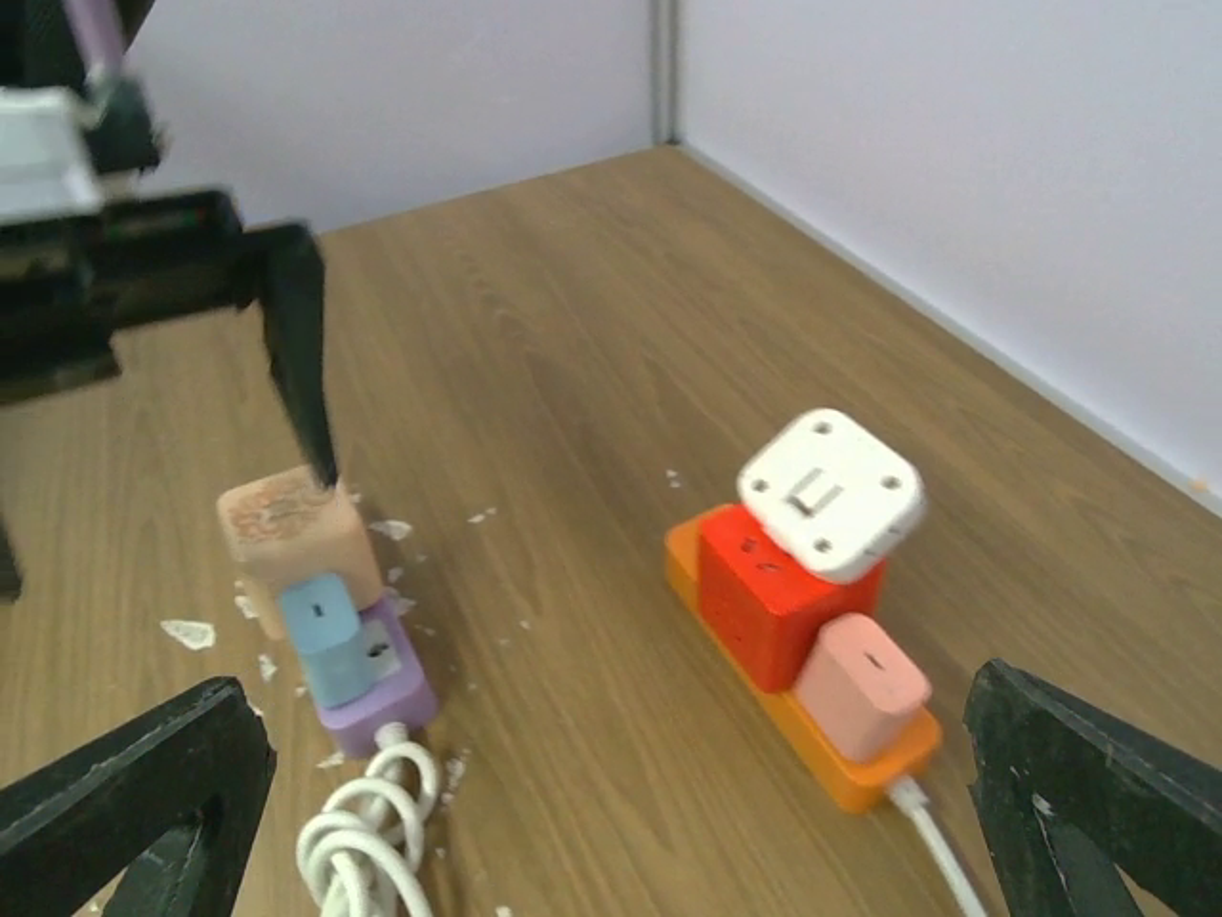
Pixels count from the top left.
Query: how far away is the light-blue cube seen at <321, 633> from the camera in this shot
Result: 31.5 cm
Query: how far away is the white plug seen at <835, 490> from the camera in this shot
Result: 29.9 cm
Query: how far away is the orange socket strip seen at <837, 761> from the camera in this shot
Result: 30.9 cm
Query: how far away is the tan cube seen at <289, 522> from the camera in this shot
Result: 33.6 cm
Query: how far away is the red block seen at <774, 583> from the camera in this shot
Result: 29.9 cm
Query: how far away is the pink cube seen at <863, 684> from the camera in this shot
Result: 28.4 cm
